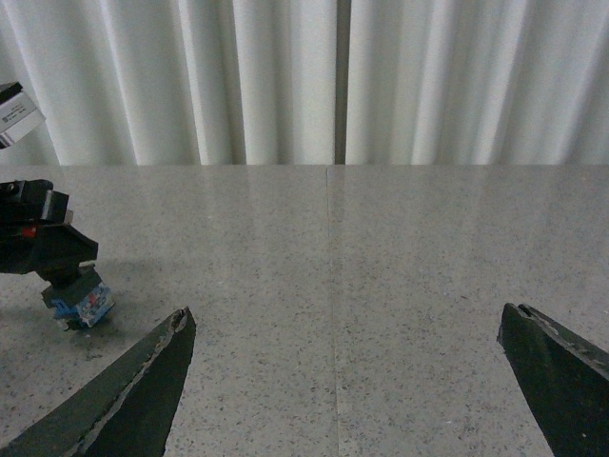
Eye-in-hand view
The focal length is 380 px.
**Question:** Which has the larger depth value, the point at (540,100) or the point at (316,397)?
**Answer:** the point at (540,100)

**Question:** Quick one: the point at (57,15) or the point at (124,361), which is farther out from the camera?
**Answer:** the point at (57,15)

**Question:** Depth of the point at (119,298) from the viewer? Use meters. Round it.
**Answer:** 0.35 meters

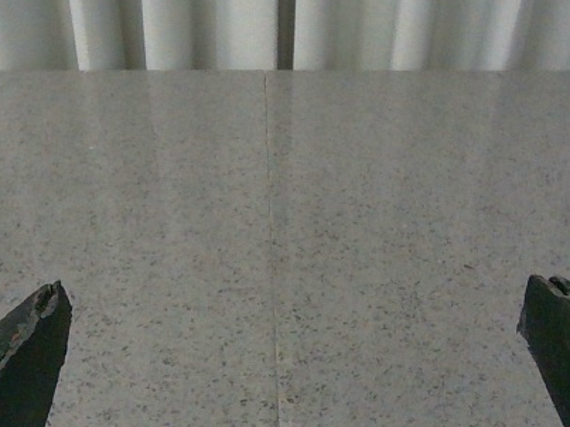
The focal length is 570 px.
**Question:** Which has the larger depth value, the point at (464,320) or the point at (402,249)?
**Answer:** the point at (402,249)

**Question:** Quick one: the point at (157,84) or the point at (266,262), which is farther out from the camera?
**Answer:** the point at (157,84)

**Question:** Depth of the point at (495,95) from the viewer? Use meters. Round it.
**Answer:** 0.61 meters

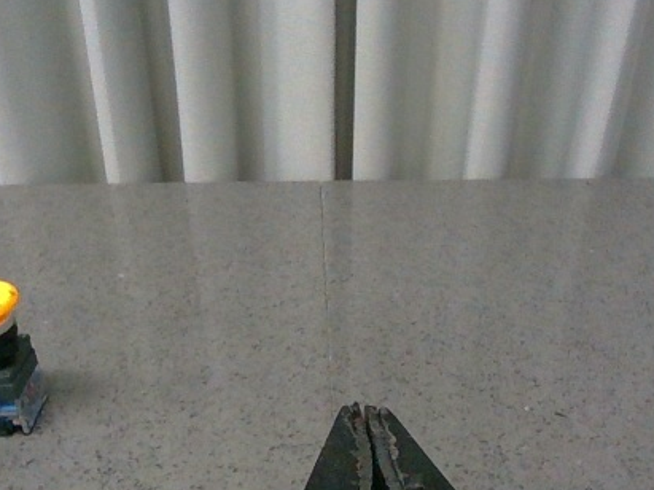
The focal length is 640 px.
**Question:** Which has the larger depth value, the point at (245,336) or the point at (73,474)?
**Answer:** the point at (245,336)

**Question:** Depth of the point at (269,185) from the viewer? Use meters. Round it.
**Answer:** 0.64 meters

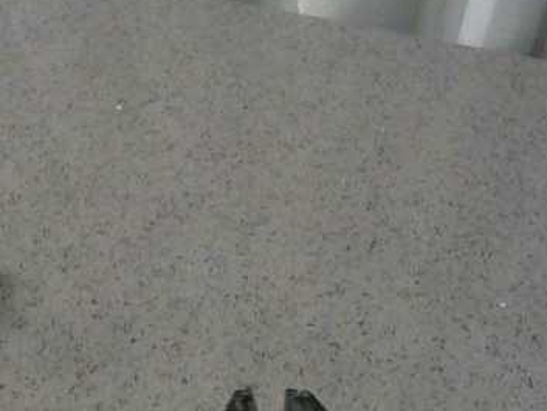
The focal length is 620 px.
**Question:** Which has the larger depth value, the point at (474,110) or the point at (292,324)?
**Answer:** the point at (474,110)

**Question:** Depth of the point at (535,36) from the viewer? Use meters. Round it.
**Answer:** 0.44 meters

